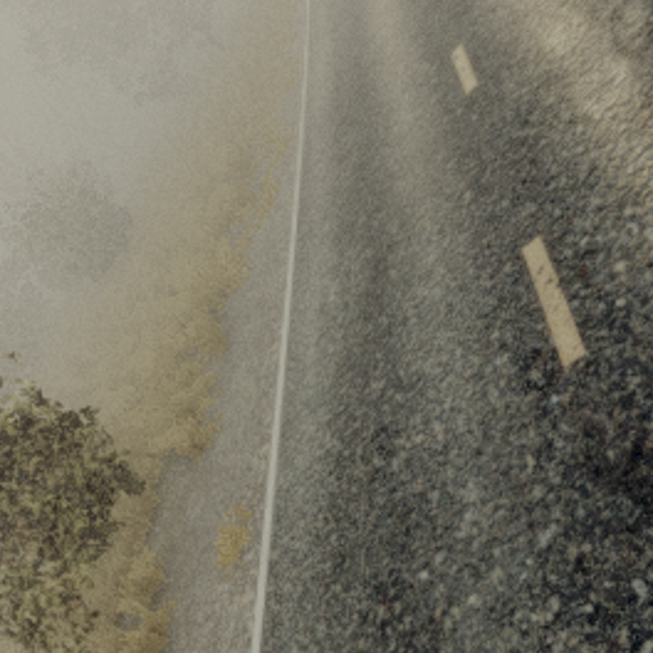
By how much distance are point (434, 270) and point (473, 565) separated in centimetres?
331

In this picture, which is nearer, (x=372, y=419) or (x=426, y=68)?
(x=372, y=419)

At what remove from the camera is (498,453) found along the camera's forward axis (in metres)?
5.62

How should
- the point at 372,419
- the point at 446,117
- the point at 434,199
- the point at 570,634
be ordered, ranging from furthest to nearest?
the point at 446,117 > the point at 434,199 > the point at 372,419 > the point at 570,634

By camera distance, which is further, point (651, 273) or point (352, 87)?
point (352, 87)

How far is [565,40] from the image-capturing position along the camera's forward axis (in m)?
8.31

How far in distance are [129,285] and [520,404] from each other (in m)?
20.0

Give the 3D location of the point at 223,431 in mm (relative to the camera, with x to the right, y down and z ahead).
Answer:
(-1476, 1446, 10875)

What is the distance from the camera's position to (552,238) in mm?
6522

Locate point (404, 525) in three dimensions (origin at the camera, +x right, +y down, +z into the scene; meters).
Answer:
(0.52, 1.46, 6.03)

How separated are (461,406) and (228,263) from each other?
9.98 m

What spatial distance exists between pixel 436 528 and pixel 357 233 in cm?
513

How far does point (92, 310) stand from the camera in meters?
26.0

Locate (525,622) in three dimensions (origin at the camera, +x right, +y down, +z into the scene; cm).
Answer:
(105, 162, 466)

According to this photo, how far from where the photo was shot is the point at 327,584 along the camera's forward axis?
6.46 metres

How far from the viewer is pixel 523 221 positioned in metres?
7.01

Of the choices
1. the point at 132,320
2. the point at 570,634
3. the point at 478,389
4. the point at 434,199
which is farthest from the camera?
the point at 132,320

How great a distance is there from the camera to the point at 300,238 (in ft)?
40.0

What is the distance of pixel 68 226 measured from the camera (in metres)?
27.7

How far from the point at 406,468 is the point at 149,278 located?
16.3 metres

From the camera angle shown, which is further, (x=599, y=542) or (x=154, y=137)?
(x=154, y=137)

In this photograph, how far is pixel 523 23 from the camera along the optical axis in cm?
942
